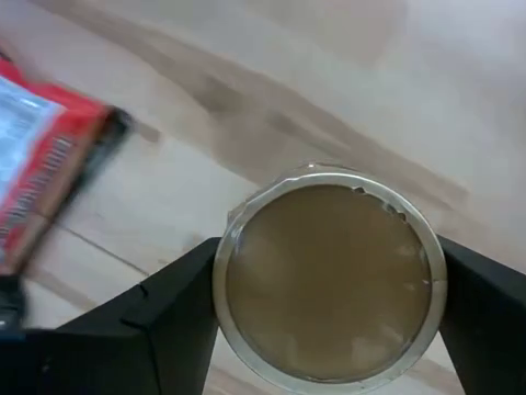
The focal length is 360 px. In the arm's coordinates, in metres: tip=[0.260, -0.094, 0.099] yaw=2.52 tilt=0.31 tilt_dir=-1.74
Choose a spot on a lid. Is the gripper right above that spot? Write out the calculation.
Lid: at (331, 270)
Going straight down, the gripper lands at: (331, 256)
Offset right in the image ≈ 0.000 m
Offset up in the image ≈ 0.001 m
Image right, in the arm's axes = (cos(yaw), sin(yaw)) = (cos(2.52), sin(2.52)) = (-0.813, 0.582)
Image up, in the arm's axes = (-sin(yaw), cos(yaw)) = (-0.582, -0.813)
Move = offset right × image right + offset up × image up = 0.000 × (-0.813, 0.582) + 0.001 × (-0.582, -0.813) = (-0.001, -0.001) m
Goal = tip + move = (0.260, -0.094) + (-0.001, -0.001) = (0.259, -0.095) m
Length of the move = √((-0.001)² + (-0.001)²) = 0.001 m
Lined up (within 0.02 m)? 0.001 < 0.02, so yes
